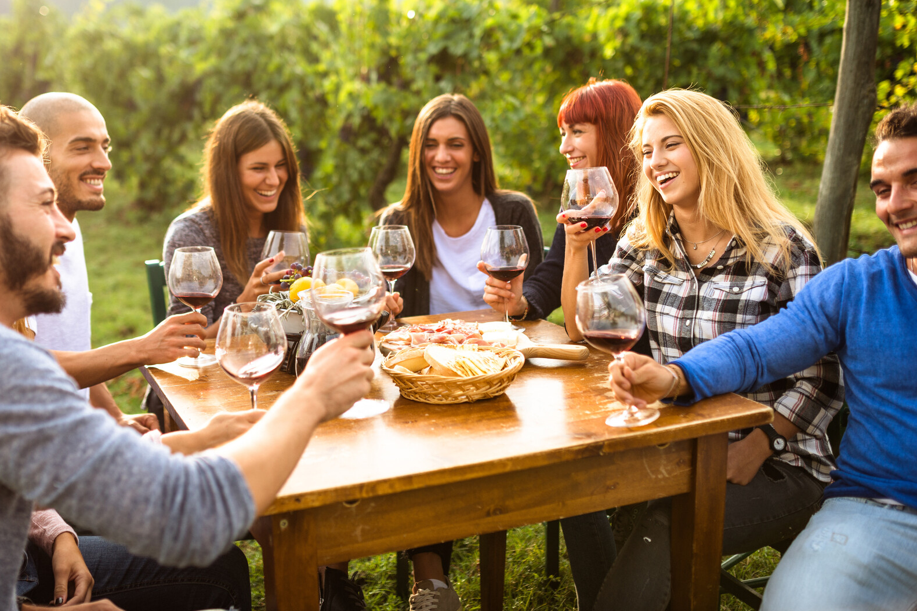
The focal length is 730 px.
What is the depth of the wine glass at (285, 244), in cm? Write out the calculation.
Endpoints: (261, 252), (309, 252)
Physical size: about 15.3 cm
Size in the image = 309 - 261 = 48 px
Depth = focal length * physical size / size in the image = 730 * 15.3 / 48 = 232.7 cm
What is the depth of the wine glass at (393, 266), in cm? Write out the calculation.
Endpoints: (373, 227), (395, 325)
Physical size: about 31.4 cm
Size in the image = sqrt((395 - 373)^2 + (325 - 227)^2) = 100 px
Depth = focal length * physical size / size in the image = 730 * 31.4 / 100 = 229.2 cm
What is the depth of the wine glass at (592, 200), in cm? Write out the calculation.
Endpoints: (590, 167), (590, 227)
Physical size: about 18.8 cm
Size in the image = 227 - 167 = 60 px
Depth = focal length * physical size / size in the image = 730 * 18.8 / 60 = 228.7 cm
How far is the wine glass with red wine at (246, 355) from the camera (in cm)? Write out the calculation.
Endpoints: (276, 308), (251, 408)
Physical size: about 21.0 cm
Size in the image = sqrt((276 - 251)^2 + (408 - 308)^2) = 103 px
Depth = focal length * physical size / size in the image = 730 * 21.0 / 103 = 148.8 cm
